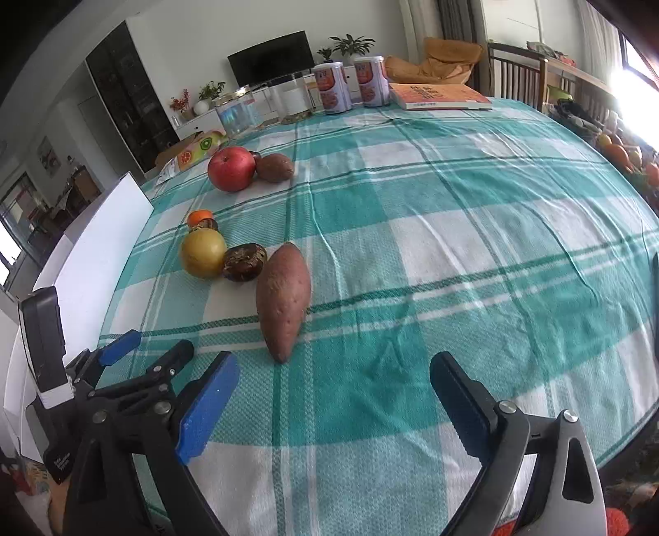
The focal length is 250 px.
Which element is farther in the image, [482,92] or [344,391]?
[482,92]

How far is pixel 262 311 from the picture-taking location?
0.537 ft

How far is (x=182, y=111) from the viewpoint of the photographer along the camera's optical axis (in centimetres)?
208.6

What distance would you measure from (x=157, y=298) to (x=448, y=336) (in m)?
0.289

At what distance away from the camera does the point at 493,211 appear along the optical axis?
0.671 feet

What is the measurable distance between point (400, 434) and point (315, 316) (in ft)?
0.328

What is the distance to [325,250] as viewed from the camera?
21.8 cm

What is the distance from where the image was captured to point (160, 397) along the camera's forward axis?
11.7cm

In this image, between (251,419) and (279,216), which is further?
(279,216)

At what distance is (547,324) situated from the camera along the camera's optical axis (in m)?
0.132

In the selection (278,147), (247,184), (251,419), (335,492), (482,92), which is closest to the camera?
(335,492)

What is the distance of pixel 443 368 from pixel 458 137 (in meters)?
0.353

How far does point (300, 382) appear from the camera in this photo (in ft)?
0.504

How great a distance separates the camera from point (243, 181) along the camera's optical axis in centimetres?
30.9

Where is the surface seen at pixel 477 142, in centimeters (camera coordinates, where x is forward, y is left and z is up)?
(28.8, -21.2, 20.8)

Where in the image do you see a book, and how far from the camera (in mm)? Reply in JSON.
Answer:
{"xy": [438, 97], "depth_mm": 382}

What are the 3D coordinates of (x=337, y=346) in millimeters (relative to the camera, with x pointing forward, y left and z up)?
(163, -2, -42)

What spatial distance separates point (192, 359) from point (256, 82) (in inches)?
116.93
